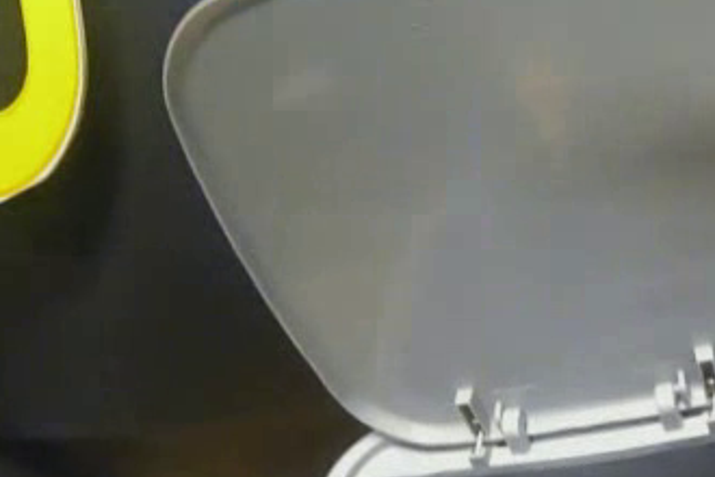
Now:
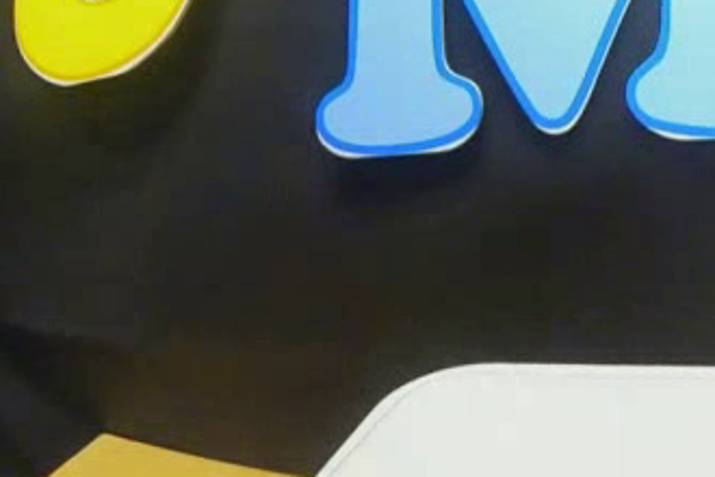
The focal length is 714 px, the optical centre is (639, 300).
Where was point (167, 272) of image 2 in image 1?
[147, 354]
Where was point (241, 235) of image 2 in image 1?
[203, 304]
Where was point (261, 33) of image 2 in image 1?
[161, 104]
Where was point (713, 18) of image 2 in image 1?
out of view
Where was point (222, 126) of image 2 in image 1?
[153, 204]
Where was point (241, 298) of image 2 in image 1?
[223, 364]
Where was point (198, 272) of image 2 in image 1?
[175, 348]
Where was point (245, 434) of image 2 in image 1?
out of view
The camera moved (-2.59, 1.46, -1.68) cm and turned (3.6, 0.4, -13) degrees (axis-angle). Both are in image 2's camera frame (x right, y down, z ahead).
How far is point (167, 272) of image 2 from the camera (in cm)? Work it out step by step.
Same point in image 1: (147, 354)
Lens distortion: too large to triangulate
Depth by eye ≈ 52.0 cm
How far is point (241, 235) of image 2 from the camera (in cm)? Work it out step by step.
Same point in image 1: (203, 304)
Lens distortion: too large to triangulate
Depth by eye ≈ 49.4 cm
